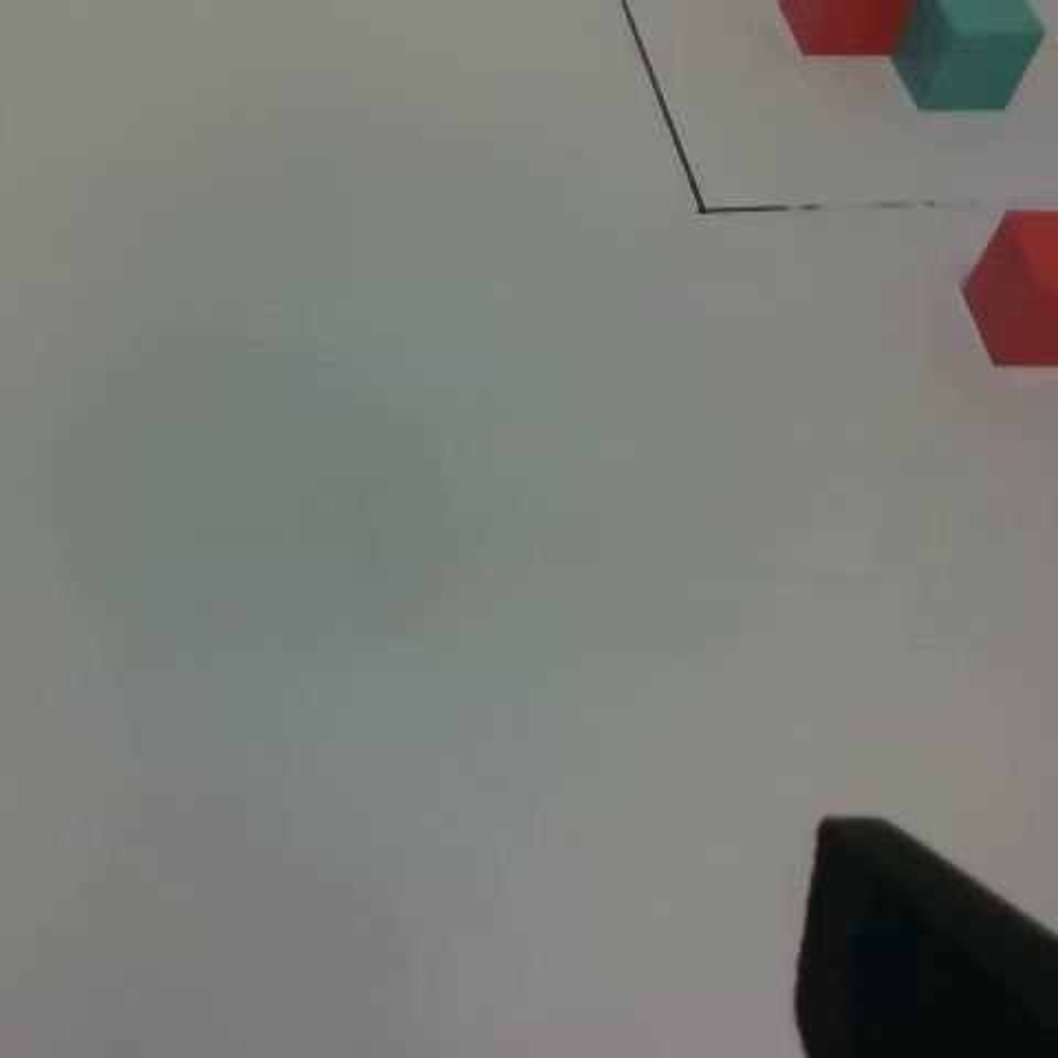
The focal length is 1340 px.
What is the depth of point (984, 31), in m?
0.50
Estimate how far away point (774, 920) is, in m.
0.33
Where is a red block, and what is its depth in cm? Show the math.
Location: (1010, 287)
Edges: (1010, 212), (1010, 364)
Span in the image = 364 - 212 = 152 px
Actual span: about 4.9 cm
Depth = focal length * actual span / span in the image = 1340 * 4.9 / 152 = 43.2 cm
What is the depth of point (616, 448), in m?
0.42
